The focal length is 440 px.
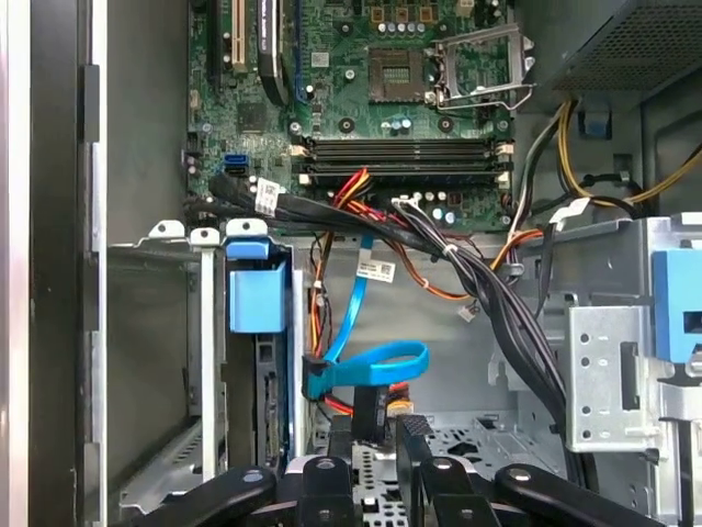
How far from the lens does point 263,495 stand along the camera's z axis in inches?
3.87

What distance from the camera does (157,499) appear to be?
192 millimetres

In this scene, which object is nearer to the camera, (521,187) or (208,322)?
(208,322)

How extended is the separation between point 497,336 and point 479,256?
118 millimetres

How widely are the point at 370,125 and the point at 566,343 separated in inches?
8.48

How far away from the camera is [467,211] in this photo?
1.076 feet

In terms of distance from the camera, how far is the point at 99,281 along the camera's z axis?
6.89 inches

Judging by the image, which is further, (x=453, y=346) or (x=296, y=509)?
(x=453, y=346)

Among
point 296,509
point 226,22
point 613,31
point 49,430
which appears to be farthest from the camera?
point 226,22

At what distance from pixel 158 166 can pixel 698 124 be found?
357 millimetres

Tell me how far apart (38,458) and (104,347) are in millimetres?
47

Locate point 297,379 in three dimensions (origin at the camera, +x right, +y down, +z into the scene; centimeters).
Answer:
(-2.3, 4.9, 19.4)

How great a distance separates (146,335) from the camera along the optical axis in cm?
26.4

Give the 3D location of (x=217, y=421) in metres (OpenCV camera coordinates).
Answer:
(-0.057, 0.067, 0.189)

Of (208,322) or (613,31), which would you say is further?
(613,31)

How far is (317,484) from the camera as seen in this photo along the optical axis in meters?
0.102

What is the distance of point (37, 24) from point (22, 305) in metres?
0.253

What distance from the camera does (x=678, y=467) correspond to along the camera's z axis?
18.3 cm

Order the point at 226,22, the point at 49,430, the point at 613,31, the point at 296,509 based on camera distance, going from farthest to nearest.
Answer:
the point at 226,22 → the point at 613,31 → the point at 49,430 → the point at 296,509

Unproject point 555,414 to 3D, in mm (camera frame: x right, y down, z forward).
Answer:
(101, 71, 211)

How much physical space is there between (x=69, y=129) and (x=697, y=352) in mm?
267

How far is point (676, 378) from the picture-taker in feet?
0.589

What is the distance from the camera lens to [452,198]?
32.1cm
